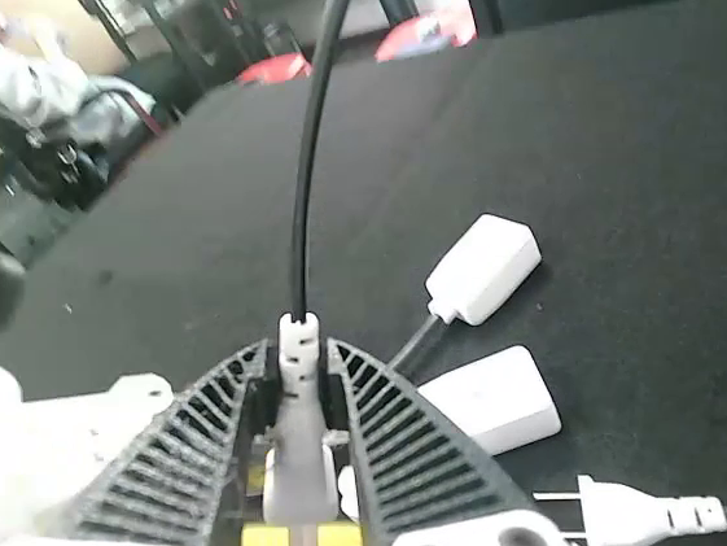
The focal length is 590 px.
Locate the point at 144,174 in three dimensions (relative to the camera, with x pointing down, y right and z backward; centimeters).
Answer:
(-11.3, -25.0, -66.6)

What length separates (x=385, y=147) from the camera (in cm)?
44.2

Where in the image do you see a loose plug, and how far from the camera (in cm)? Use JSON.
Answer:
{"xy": [639, 511], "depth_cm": 17.7}

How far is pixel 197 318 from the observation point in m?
0.389

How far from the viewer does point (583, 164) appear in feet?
1.052

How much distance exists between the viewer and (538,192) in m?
0.320

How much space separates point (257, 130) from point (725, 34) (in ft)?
1.327

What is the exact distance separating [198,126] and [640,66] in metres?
0.501

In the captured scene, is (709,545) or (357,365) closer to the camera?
(357,365)

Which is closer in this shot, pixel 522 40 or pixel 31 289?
pixel 522 40

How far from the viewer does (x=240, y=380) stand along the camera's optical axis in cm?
11.5

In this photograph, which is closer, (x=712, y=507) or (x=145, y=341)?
(x=712, y=507)

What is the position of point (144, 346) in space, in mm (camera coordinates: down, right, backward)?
(50, -149, -395)

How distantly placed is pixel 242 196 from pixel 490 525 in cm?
44.6

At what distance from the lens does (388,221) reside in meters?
0.366

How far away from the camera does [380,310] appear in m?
0.309

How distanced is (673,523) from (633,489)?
18 mm

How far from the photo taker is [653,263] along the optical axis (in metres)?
0.252
